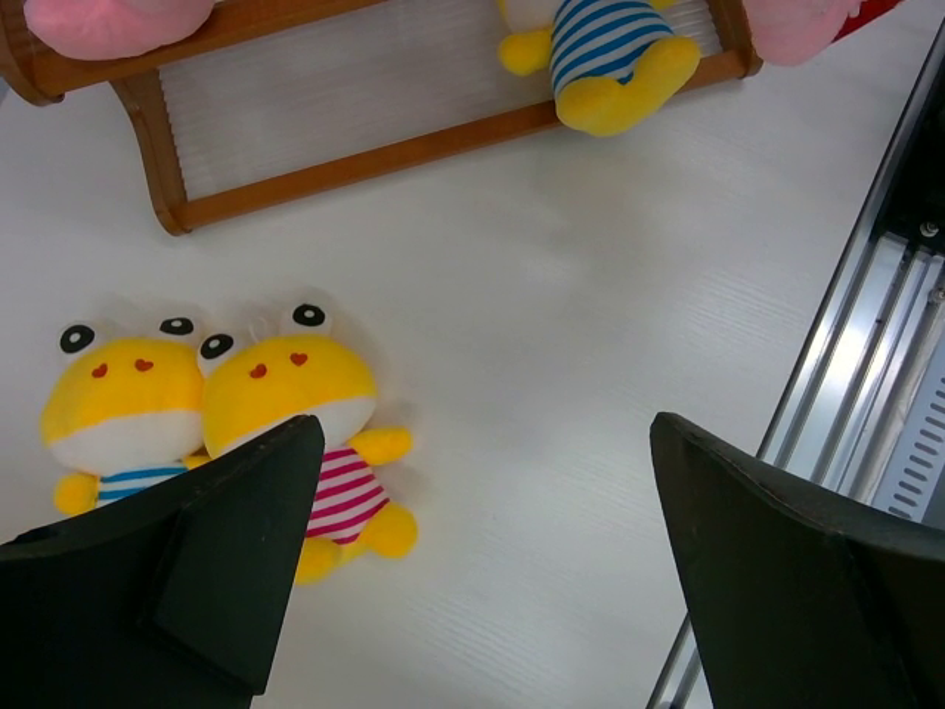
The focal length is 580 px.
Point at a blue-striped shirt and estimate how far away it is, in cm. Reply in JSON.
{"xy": [120, 483], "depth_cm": 39.6}
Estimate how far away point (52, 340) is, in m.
0.474
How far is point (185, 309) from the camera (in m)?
0.473
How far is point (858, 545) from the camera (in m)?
0.066
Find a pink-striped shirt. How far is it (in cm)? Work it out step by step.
Position in the image: (349, 498)
Endpoints: (341, 544), (360, 458)
Size in the image = √((360 − 341)² + (544 − 458)²) = 88 px
Physical size ≈ 6.0 cm
Depth = focal length × physical size / size in the image = 580 × 6.0 / 88 = 39.5 cm
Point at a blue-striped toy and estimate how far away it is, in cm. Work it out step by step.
Position in the image: (617, 62)
Endpoints: (507, 68), (694, 68)
Size in the image = 694 − 507 = 187 px
Physical size ≈ 13.1 cm
Depth = focal length × physical size / size in the image = 580 × 13.1 / 187 = 40.6 cm
